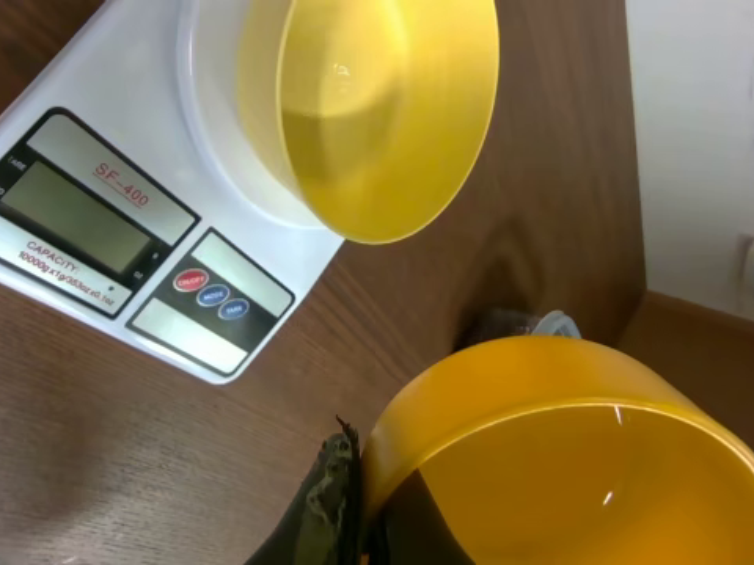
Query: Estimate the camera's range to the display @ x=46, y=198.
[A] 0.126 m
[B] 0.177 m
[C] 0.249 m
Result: B
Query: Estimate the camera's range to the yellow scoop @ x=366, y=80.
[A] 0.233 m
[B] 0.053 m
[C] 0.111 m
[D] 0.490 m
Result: A
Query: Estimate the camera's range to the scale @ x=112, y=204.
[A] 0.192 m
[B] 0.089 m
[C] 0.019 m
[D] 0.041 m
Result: A
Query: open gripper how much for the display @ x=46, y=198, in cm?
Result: 1.8 cm
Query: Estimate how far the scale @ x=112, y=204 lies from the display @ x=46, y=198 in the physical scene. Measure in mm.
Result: 22 mm
